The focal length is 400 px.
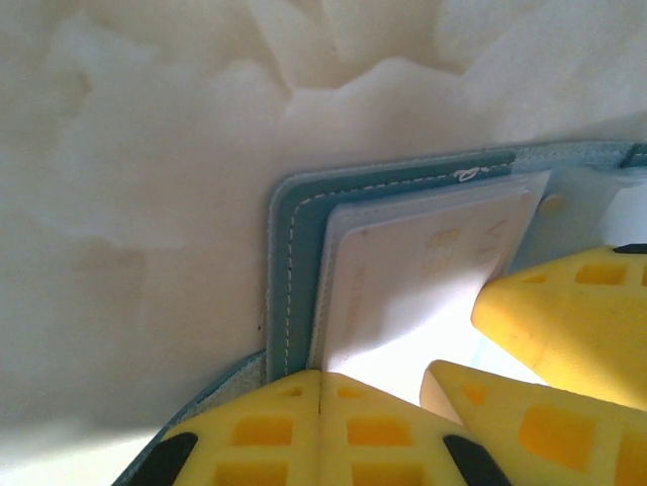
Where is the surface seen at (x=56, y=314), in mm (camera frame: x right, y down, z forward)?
(-41, 11, 61)

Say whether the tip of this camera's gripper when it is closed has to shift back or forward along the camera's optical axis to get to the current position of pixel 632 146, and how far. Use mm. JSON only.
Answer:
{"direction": "forward", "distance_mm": 19}

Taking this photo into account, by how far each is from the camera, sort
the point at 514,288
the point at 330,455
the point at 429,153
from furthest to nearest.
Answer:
the point at 514,288, the point at 429,153, the point at 330,455

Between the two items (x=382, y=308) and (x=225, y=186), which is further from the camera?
(x=382, y=308)

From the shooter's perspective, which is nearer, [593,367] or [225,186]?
[225,186]

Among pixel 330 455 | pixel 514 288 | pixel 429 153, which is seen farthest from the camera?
pixel 514 288

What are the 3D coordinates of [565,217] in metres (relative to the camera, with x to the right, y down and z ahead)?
(0.067, -0.008, 0.106)

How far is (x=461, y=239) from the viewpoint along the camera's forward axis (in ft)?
0.300

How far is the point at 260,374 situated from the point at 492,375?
0.048 m

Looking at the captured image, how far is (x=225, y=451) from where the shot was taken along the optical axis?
2.38 inches

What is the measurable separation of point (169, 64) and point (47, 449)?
7.4 centimetres

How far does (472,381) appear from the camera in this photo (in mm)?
77

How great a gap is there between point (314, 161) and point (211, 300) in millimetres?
32

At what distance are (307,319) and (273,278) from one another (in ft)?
0.046

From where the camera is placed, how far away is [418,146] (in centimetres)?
7.7

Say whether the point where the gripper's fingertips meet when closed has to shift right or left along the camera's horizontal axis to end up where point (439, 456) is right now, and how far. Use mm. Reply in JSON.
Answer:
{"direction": "right", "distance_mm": 18}

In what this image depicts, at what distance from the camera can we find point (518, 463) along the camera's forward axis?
0.060 meters

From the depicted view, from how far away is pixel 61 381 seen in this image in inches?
2.68

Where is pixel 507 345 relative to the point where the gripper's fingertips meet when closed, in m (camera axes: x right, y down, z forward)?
(0.052, -0.007, 0.015)

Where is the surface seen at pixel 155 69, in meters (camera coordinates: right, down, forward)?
(-0.021, -0.022, 0.050)

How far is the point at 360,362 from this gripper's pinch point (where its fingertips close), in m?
0.012

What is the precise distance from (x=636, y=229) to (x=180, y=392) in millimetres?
126

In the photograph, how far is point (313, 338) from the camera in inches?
3.40

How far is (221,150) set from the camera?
0.060 metres

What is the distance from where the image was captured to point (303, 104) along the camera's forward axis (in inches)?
2.44
